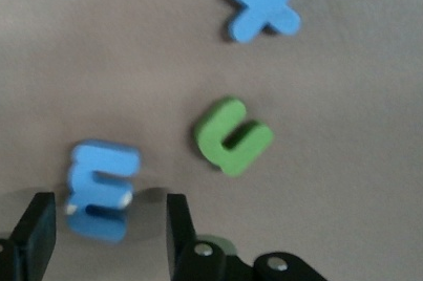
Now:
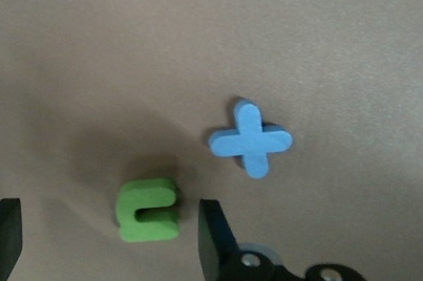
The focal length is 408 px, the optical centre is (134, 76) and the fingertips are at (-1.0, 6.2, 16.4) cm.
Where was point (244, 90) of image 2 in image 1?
out of view
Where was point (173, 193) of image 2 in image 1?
[239, 102]
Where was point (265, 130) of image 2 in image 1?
out of view
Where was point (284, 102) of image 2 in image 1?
out of view
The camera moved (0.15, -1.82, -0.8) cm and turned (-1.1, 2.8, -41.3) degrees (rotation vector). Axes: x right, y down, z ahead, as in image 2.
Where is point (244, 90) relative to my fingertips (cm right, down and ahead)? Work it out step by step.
Same point in image 1: out of view, so can't triangulate
Depth ≈ 15.6 cm
Right of the camera = (x − centre x) × depth ÷ focal length = (244 − 134) × 15.6 ÷ 408 = 4.2 cm
Down from the camera = (y − centre y) × depth ÷ focal length = (90 − 76) × 15.6 ÷ 408 = 0.5 cm
Offset = (right, down, depth) − fingertips = (4.2, 0.5, 15.6) − (-1.0, 6.2, 16.4) = (5.2, -5.7, -0.8) cm
Between the fingers? no
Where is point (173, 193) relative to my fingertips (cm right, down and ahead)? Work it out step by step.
Same point in image 1: (239, 102)
Lens distortion: small
With the camera's turn undone = (239, 102) rotated by (1.1, -2.8, 41.3) degrees = (180, 150)
Disparity in y = 150 − 193 = -43 px
Pixels from centre = 150 − 76 = 74 px
Depth = (focal length × move down − pixels from centre × move ahead) ÷ disparity = (408 × (-1.82) − 74 × (-0.8)) ÷ (-43) = (-742.56 − (-59.2)) ÷ (-43) = -683.36 ÷ (-43) = 15.9 cm
Right of the camera = (x − centre x) × depth ÷ focal length = (173 − 134) × 15.9 ÷ 408 = 1.5 cm
Down from the camera = (y − centre y) × depth ÷ focal length = (193 − 76) × 15.9 ÷ 408 = 4.6 cm
Offset = (right, down, depth) − fingertips = (1.5, 4.6, 15.9) − (-1.0, 6.2, 16.4) = (2.5, -1.6, -0.5) cm
Between the fingers? maybe
